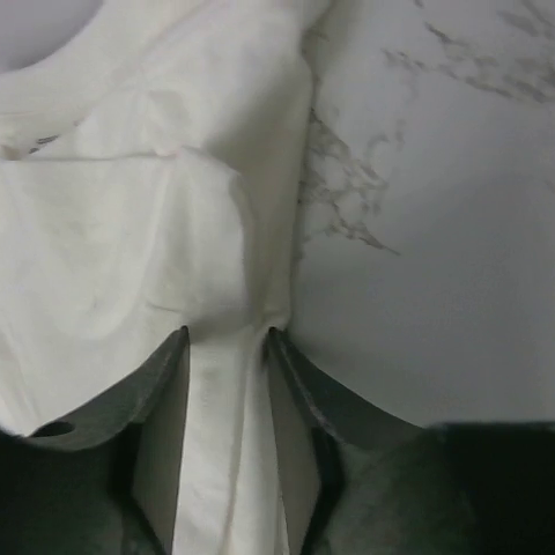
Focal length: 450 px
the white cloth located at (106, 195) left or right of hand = left
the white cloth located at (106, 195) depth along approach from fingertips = 6 centimeters
